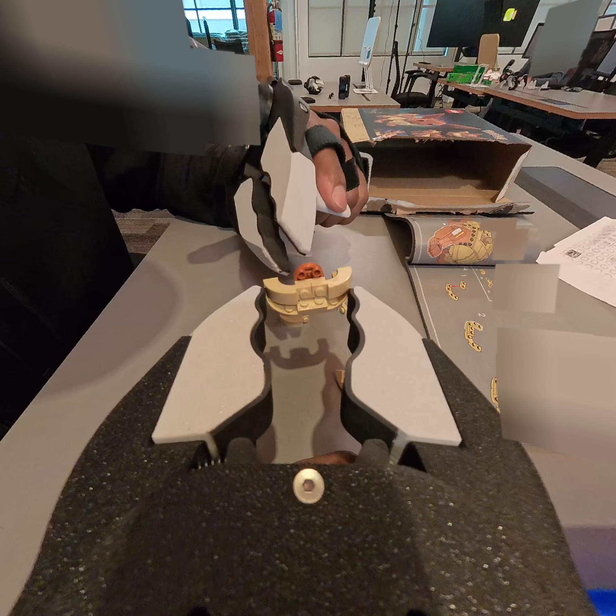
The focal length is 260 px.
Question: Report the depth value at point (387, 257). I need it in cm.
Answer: 30.9 centimetres.

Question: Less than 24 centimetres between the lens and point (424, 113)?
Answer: No.

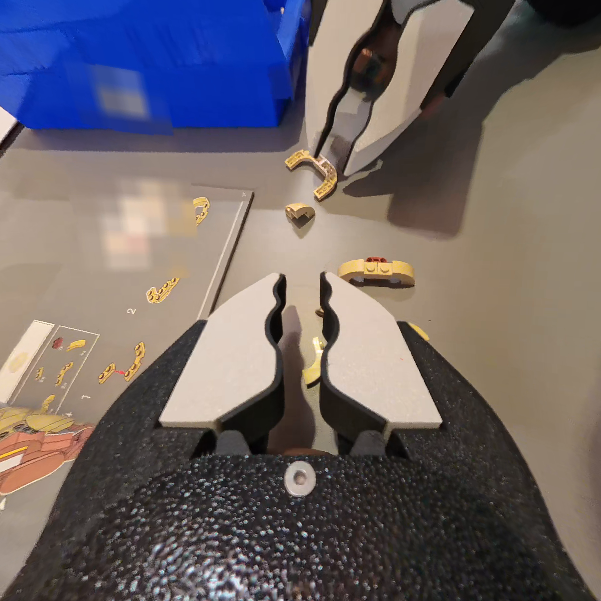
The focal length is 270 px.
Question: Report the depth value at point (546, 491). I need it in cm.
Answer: 12.0 centimetres.

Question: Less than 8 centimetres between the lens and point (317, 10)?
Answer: No.

